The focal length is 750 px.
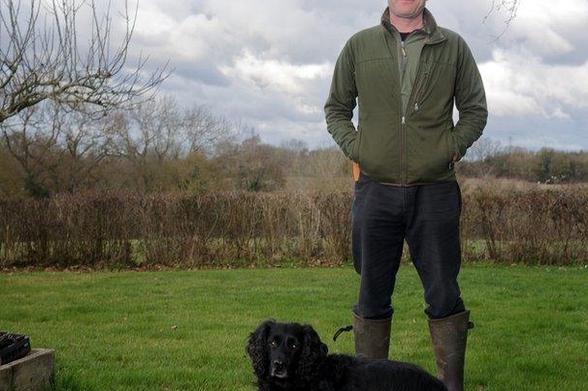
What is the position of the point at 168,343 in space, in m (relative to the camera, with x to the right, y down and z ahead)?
(-1.12, 1.33, 6.71)

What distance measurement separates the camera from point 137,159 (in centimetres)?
3277

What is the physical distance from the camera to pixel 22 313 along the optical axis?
27.9 ft

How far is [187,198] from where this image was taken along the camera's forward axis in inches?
596

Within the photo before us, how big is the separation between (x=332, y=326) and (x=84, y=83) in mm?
9036

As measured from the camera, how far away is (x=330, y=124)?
4391 mm

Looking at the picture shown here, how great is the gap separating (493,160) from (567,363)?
18.3 meters

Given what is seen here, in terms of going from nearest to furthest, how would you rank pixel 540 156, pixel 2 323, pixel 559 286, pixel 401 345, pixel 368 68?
1. pixel 368 68
2. pixel 401 345
3. pixel 2 323
4. pixel 559 286
5. pixel 540 156

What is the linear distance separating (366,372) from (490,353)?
310cm

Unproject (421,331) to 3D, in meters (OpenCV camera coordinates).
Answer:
(1.24, 1.33, 7.35)

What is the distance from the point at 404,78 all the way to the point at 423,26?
33 centimetres

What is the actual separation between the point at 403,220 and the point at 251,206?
11.2 metres

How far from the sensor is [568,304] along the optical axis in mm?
9269

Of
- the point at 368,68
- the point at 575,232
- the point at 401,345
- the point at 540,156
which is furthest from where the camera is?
the point at 540,156

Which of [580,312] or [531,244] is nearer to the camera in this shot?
[580,312]

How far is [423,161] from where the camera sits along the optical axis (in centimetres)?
409

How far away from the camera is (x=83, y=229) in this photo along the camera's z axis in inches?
593

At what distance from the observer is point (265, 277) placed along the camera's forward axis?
41.5 feet

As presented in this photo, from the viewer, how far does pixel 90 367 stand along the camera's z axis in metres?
5.61

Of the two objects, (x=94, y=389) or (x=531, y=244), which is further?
(x=531, y=244)

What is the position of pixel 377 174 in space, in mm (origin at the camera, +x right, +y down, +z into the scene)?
(462, -116, 4168)

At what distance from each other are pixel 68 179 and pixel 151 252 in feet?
58.7

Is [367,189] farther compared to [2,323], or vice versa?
[2,323]
